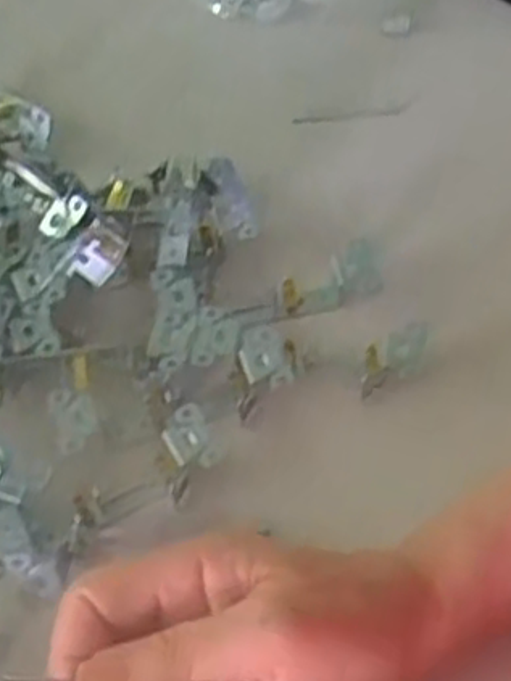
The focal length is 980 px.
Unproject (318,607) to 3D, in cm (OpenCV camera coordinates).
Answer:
(2.0, 8.8, 31.5)

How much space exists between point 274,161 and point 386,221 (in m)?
0.079

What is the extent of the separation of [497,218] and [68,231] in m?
0.226

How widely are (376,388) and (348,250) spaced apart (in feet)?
0.246

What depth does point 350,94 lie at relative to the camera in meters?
0.573

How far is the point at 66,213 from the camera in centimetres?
50.2

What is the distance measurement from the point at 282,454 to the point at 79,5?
1.034ft

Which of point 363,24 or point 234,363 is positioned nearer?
point 234,363

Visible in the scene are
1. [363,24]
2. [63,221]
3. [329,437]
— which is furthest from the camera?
[363,24]

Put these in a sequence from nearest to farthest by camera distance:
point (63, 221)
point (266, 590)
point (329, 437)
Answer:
point (266, 590), point (329, 437), point (63, 221)

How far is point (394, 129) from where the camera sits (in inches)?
22.00

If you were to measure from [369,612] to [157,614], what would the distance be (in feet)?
0.238

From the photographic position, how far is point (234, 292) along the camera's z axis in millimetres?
497

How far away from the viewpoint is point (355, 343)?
1.763 ft

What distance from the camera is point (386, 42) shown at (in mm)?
594

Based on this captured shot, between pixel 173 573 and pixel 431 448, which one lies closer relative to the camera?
pixel 173 573

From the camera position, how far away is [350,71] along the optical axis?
0.586 meters

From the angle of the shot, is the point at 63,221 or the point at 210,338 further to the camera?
the point at 63,221

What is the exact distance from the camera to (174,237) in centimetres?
49.7

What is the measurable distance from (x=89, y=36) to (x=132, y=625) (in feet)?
1.281

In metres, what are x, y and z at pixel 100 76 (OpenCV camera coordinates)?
(-0.087, -0.151, 0.610)

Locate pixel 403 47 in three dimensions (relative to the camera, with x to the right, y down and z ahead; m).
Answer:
(0.088, -0.170, 0.590)

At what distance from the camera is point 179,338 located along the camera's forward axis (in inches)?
18.23
